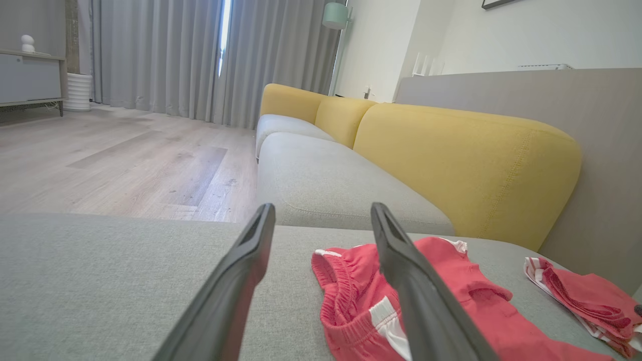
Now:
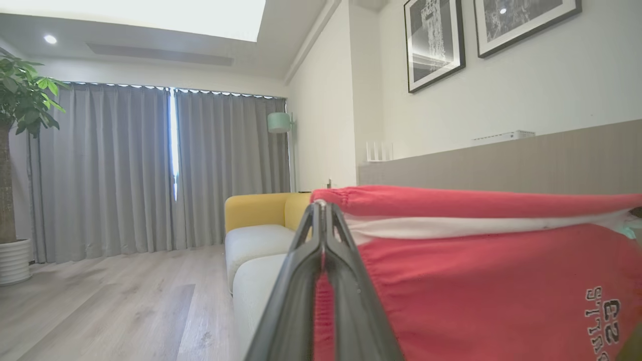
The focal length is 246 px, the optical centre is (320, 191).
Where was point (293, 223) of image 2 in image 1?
[323, 123]
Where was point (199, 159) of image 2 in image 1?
[247, 37]
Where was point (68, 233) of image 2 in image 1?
[122, 82]
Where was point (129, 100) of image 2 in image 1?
out of view
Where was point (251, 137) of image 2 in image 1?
[303, 27]
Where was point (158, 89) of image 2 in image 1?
out of view
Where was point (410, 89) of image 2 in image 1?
[484, 4]
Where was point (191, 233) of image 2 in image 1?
[228, 111]
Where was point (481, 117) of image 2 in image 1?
[543, 48]
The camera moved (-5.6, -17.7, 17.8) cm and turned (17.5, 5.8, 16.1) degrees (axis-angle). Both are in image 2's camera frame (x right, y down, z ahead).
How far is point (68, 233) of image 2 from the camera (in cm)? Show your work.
Match in image 1: (122, 82)
Lens distortion: too large to triangulate
Estimated depth ≈ 259.1 cm
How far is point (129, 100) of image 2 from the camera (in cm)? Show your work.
Match in image 1: out of view, so can't triangulate
Estimated depth ≈ 285.8 cm
